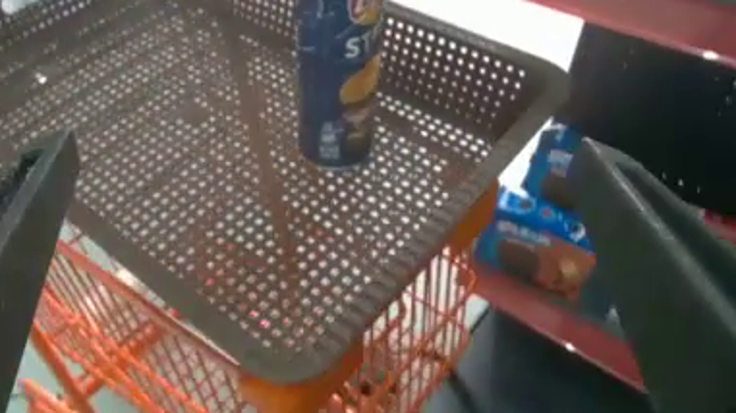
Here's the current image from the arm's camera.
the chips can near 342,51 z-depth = 46.1 cm.
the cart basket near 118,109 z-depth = 58.9 cm.
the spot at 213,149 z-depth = 56.6 cm.
